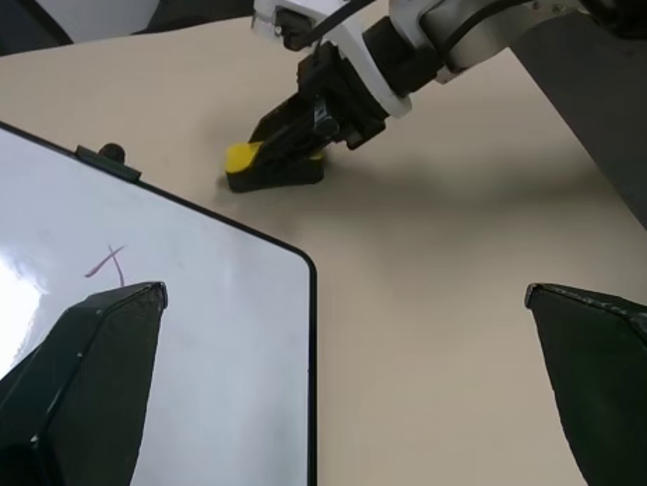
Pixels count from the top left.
Query: Which of the two, the spot at <296, 337> or the spot at <616, 219>, is further from the camera?
Result: spot at <616, 219>
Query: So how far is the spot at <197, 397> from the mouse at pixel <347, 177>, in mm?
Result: Not in frame
